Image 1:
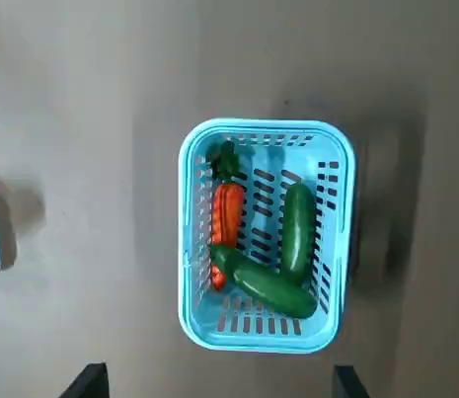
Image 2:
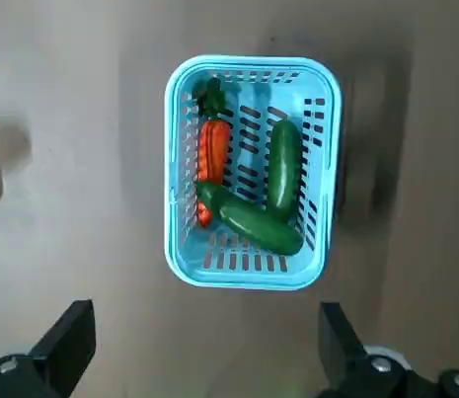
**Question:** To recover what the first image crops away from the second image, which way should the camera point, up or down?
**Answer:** Down.

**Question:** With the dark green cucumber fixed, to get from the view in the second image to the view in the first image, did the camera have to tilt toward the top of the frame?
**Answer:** Yes.

